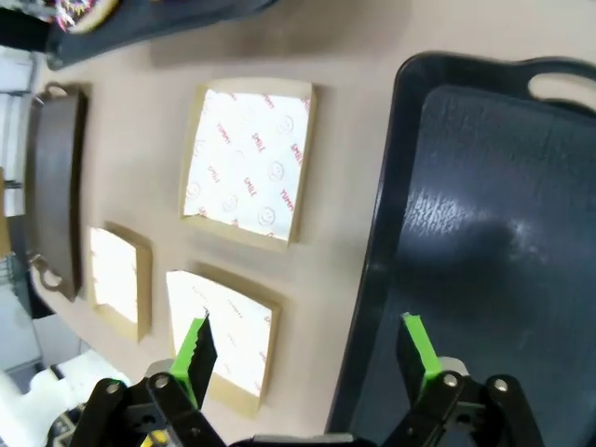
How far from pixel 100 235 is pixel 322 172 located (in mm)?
339

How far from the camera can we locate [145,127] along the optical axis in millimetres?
389

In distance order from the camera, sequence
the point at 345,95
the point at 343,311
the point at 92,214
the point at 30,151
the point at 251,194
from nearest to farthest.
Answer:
the point at 345,95 → the point at 343,311 → the point at 251,194 → the point at 92,214 → the point at 30,151

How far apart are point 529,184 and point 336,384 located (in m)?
0.231

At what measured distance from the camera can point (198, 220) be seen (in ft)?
1.159

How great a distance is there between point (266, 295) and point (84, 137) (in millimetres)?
415

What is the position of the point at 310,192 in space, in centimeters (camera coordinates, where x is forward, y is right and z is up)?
(29.7, 1.0, 3.5)

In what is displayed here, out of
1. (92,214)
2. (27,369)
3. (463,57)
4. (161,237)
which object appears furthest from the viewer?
(27,369)

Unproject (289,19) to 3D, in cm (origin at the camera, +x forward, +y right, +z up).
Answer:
(28.3, -0.9, 20.7)

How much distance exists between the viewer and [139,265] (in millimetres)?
398

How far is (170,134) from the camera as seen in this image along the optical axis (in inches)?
14.52

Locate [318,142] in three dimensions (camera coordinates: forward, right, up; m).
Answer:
(0.288, 0.018, 0.078)

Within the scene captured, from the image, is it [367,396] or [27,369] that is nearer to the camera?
[367,396]

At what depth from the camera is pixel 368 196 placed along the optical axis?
274 millimetres

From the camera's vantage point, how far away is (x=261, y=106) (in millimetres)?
307

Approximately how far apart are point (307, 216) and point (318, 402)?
19.4 centimetres

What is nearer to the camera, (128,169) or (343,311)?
(343,311)

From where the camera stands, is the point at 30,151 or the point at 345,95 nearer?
the point at 345,95

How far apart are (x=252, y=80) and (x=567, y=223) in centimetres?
30.4

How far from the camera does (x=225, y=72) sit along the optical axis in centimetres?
32.3

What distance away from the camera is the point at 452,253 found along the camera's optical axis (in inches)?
9.60

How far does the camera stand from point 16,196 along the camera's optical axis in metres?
2.699

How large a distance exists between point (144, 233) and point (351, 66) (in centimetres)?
32.2
